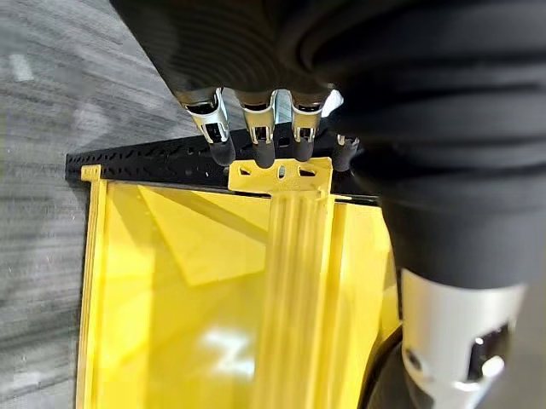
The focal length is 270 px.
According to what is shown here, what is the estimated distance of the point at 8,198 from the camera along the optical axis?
1.300ft

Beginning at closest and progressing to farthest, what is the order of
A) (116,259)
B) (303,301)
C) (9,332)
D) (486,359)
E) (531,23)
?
(531,23) → (486,359) → (303,301) → (116,259) → (9,332)

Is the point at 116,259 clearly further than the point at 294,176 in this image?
Yes

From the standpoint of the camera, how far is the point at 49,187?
0.431m

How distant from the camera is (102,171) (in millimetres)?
321

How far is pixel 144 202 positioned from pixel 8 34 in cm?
33.2

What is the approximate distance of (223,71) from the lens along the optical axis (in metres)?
0.073

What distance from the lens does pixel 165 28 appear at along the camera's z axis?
0.197 ft

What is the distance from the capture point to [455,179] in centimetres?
5.0

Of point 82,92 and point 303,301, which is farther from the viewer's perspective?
point 82,92

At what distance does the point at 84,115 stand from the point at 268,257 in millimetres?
502

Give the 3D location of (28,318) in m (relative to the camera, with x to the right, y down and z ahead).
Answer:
(-0.396, 0.156, 0.421)

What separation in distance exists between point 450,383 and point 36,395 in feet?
2.043

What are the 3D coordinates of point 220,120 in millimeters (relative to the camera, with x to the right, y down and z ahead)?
(-24, -41, 111)

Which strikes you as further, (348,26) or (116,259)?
(116,259)

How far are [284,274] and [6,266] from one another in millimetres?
494

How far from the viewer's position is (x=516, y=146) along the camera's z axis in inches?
1.78

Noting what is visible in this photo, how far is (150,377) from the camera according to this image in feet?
1.262

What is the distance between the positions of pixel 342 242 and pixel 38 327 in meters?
0.544

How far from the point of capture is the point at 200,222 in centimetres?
42.8

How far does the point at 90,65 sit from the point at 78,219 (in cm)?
26.8

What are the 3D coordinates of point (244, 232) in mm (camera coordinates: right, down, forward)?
(-65, 23, 500)

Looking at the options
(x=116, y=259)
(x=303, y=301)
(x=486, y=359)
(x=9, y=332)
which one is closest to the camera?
(x=486, y=359)
